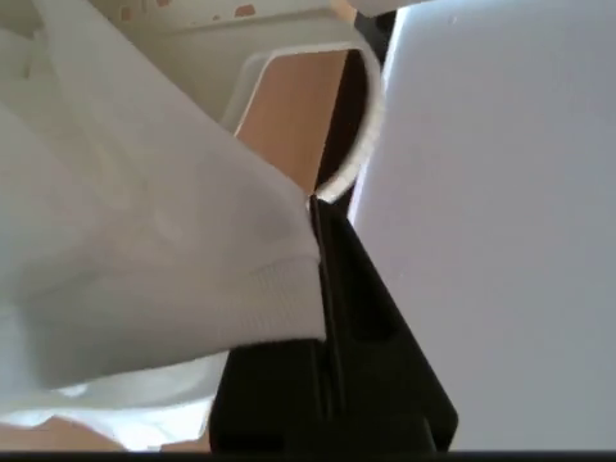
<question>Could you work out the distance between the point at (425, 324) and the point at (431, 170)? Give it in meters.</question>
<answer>0.226 meters</answer>
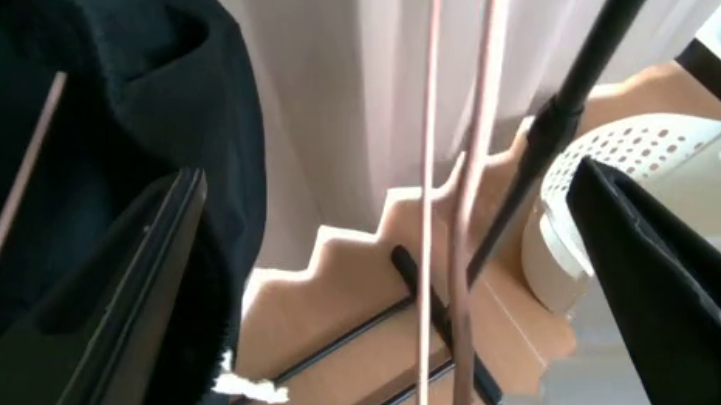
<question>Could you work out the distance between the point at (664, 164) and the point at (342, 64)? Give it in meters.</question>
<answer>0.811 meters</answer>
